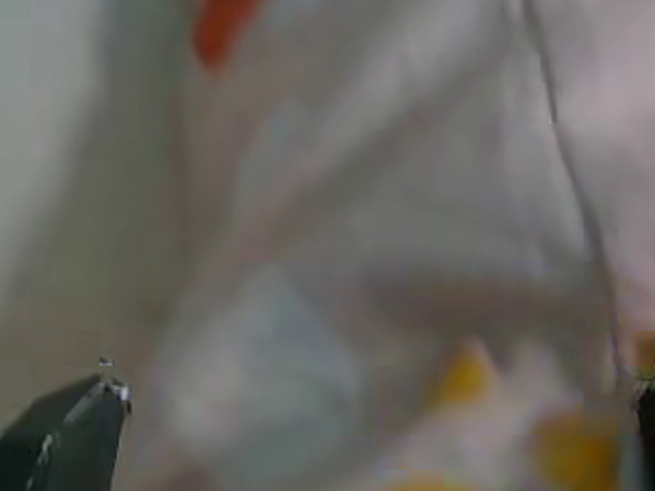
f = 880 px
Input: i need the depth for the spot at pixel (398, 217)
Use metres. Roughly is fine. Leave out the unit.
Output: 0.14
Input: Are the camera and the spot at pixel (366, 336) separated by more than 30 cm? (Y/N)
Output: N
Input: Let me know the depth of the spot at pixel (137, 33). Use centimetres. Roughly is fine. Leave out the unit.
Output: 31
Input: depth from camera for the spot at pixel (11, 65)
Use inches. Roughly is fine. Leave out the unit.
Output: 11
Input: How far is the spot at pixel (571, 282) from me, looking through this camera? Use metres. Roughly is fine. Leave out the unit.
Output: 0.12
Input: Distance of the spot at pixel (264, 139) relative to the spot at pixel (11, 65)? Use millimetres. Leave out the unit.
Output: 126
